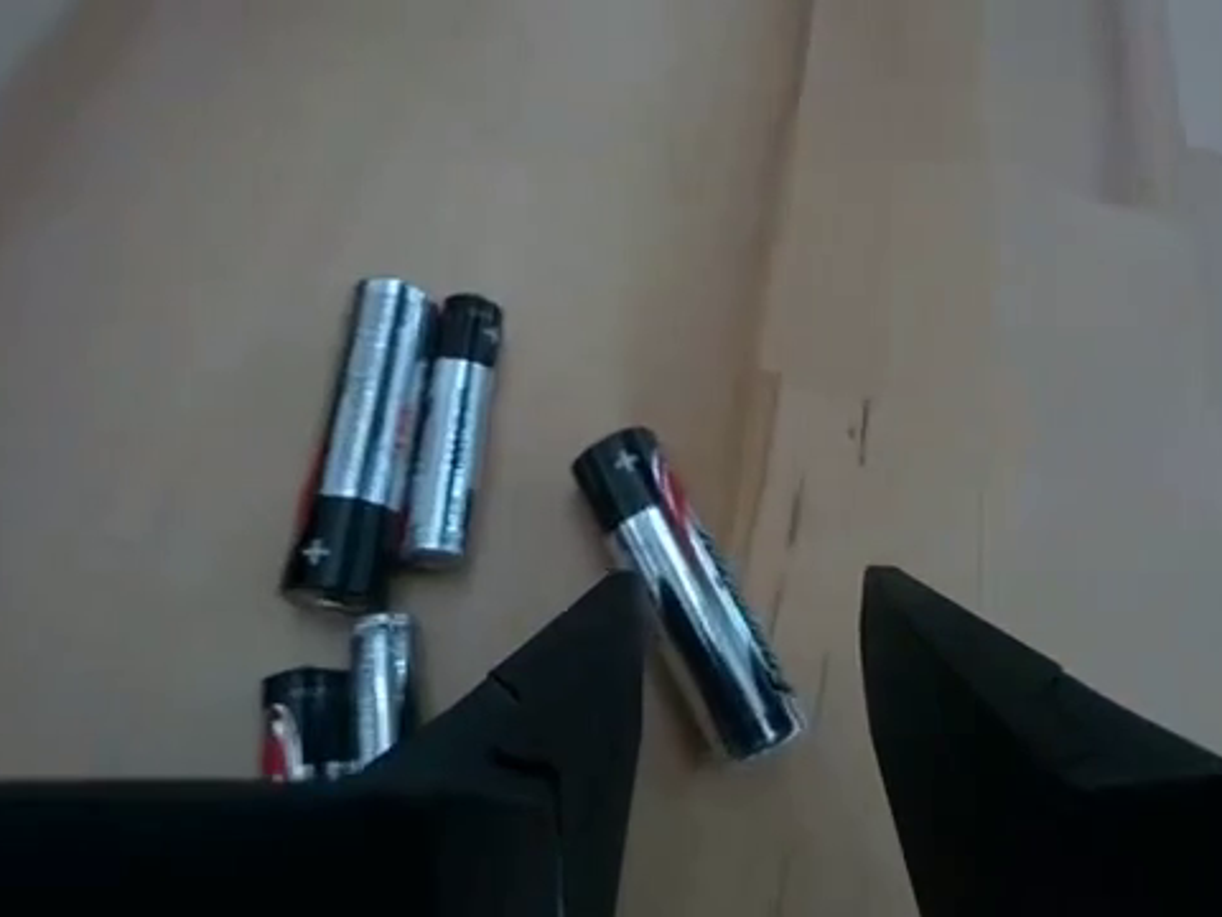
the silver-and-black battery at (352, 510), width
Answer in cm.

about 1.2 cm

